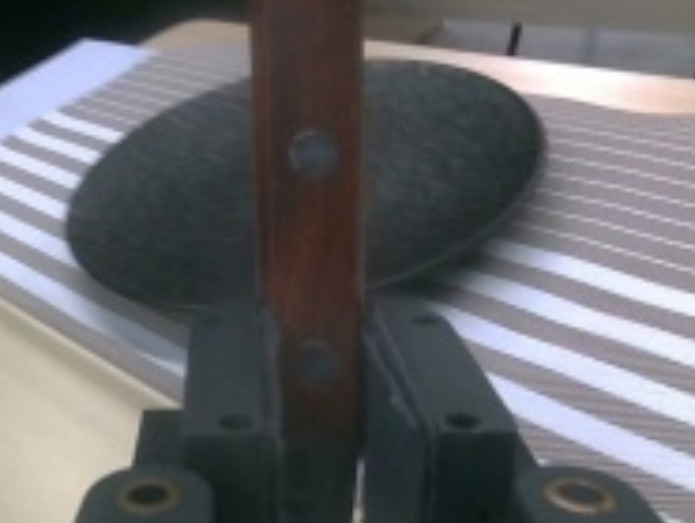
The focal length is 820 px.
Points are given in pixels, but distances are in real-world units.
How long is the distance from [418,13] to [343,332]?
5.447 feet

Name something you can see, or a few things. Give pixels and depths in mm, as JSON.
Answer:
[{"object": "wooden handle", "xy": [302, 114], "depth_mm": 88}]

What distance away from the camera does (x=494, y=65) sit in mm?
506

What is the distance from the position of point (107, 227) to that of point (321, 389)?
0.921 feet

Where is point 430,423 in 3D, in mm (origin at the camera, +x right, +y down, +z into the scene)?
(7, 15, 75)

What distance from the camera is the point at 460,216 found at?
0.317 meters

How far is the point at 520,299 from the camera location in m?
0.298

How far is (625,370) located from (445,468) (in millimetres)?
205

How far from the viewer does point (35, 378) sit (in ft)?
0.966

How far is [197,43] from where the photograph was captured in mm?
574

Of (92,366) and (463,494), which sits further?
(92,366)

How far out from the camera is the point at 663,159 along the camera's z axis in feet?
1.177

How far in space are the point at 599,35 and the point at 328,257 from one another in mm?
1533

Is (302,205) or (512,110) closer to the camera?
(302,205)

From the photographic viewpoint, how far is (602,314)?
11.29 inches

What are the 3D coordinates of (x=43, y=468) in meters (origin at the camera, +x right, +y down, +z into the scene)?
(-0.101, 0.068, 0.256)

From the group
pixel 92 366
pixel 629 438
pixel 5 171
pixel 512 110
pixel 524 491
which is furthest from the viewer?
pixel 5 171

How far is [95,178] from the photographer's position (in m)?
0.380
